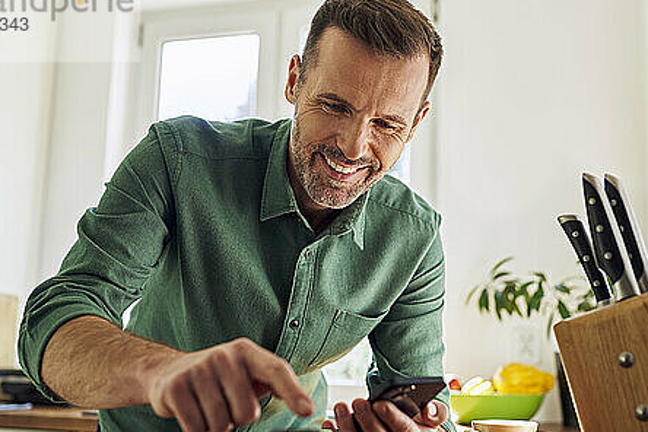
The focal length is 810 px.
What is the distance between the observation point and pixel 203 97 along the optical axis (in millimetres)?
3251

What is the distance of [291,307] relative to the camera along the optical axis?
1.18 m

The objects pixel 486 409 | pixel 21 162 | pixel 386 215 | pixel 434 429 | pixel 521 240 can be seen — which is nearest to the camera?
pixel 434 429

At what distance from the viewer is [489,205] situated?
2.68 meters

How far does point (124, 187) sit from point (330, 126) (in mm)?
288

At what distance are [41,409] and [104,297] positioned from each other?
1.93m

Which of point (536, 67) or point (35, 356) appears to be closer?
point (35, 356)

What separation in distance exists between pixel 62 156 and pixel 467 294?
5.65 feet

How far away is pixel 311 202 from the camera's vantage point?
4.07ft

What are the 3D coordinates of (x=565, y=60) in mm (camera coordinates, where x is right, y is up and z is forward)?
(814, 523, 2702)

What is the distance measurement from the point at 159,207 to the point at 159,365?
49 centimetres

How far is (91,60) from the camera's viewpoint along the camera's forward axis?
10.9 feet

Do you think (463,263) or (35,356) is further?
(463,263)

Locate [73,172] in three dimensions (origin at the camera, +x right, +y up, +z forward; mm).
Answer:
(-991, 169, 3248)

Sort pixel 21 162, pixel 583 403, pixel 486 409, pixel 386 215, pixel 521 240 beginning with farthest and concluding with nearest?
pixel 21 162
pixel 521 240
pixel 486 409
pixel 386 215
pixel 583 403

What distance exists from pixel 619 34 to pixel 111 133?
6.34 ft

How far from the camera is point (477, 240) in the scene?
267cm

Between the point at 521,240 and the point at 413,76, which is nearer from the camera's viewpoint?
the point at 413,76

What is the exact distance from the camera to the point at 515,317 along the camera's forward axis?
8.36ft

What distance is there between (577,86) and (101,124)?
5.96 feet

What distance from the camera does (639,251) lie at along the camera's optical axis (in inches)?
30.1

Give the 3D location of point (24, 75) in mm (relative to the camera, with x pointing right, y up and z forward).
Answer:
(-1175, 551, 3240)

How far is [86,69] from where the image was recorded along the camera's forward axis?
10.9 ft
